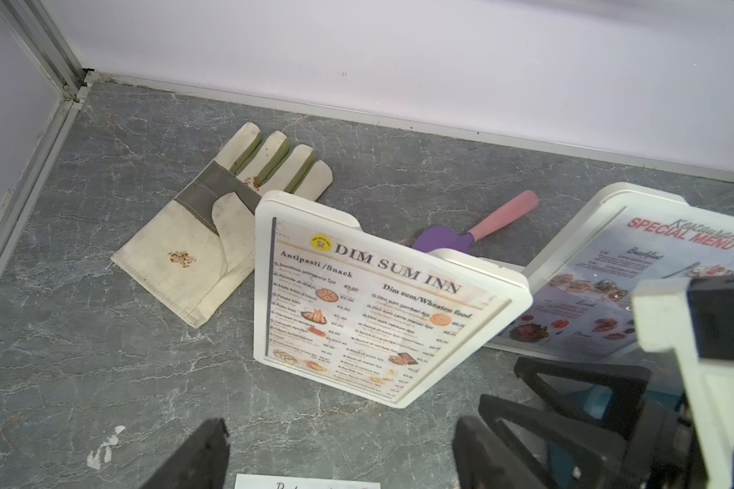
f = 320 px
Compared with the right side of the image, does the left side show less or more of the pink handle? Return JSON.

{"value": "less"}

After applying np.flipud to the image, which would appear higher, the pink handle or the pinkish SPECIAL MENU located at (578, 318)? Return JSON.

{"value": "the pinkish SPECIAL MENU"}

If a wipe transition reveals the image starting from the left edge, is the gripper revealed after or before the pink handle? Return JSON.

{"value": "before"}

